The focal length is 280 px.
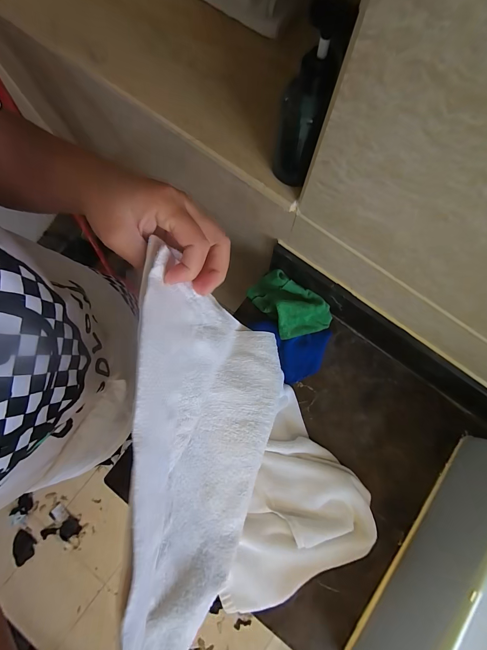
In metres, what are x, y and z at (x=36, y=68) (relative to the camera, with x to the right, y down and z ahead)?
(-0.399, -0.494, 0.545)

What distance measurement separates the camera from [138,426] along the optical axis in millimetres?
172

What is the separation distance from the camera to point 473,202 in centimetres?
23.7

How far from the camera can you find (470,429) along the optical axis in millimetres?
527

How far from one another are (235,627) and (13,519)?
2.981 ft

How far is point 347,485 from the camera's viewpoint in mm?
453

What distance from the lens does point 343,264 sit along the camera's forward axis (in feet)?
1.408

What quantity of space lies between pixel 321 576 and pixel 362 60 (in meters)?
0.675

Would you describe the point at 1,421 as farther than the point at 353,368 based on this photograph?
No

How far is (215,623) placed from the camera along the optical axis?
100.5 cm

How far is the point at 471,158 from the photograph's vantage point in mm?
214

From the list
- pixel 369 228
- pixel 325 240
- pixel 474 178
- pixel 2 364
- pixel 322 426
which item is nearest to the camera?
pixel 2 364

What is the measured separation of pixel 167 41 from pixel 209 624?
159.2 cm

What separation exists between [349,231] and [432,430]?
0.420m

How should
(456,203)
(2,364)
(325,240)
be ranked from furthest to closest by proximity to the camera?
(325,240) > (456,203) > (2,364)

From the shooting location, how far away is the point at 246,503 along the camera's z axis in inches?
15.94

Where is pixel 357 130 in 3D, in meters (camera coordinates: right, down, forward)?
(0.100, -0.171, 0.249)

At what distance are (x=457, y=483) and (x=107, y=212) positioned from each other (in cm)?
79.3

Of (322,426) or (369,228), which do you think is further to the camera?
(322,426)

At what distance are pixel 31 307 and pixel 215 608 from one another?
1320mm

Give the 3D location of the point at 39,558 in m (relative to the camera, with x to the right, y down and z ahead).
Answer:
(-0.755, 0.863, 1.044)

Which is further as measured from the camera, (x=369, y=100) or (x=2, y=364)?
(x=369, y=100)

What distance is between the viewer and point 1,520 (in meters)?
1.049
